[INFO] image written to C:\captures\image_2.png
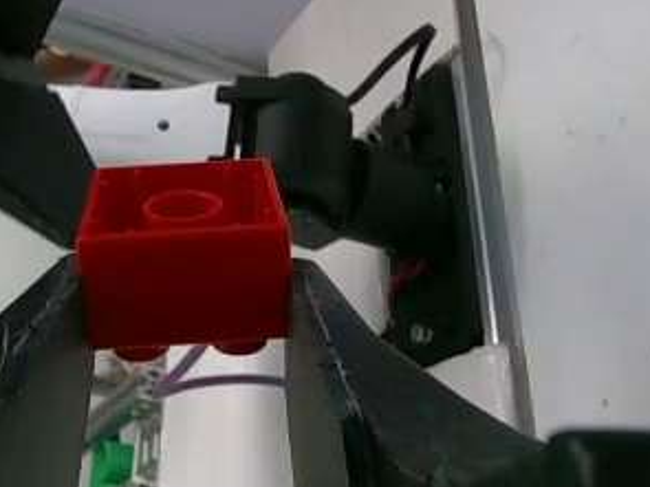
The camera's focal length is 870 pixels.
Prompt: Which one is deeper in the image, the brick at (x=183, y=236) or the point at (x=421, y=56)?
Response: The point at (x=421, y=56) is further away.

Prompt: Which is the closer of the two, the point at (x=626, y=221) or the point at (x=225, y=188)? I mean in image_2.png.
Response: The point at (x=225, y=188) is closest.

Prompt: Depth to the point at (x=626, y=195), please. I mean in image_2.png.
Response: Estimated at 43.6 centimetres.

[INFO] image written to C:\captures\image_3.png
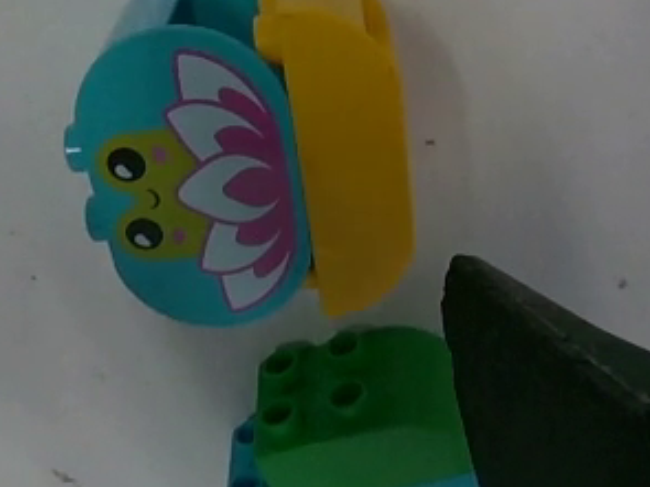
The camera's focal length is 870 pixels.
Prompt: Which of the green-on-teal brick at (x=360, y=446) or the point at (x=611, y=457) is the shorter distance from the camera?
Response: The nearer one is the point at (x=611, y=457).

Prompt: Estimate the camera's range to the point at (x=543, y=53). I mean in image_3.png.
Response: Estimated at 17.5 centimetres.

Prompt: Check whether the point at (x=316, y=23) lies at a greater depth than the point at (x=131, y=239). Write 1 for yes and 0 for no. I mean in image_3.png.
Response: 0

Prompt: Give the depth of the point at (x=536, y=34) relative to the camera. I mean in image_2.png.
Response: Its depth is about 52.4 centimetres.

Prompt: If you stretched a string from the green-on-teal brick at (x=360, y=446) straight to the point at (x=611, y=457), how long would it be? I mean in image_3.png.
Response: roughly 10.6 centimetres

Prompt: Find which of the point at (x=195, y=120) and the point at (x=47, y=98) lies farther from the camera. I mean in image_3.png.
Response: The point at (x=47, y=98) is further.

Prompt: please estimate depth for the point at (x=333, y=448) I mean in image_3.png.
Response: About 19.2 centimetres from the camera.

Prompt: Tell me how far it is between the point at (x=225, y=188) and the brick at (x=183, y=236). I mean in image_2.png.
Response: 2.3 centimetres

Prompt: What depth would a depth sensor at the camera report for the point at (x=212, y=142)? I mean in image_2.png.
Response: It's 47.6 centimetres away.

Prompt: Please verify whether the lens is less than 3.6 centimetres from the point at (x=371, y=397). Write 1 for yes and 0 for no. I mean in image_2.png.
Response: 0

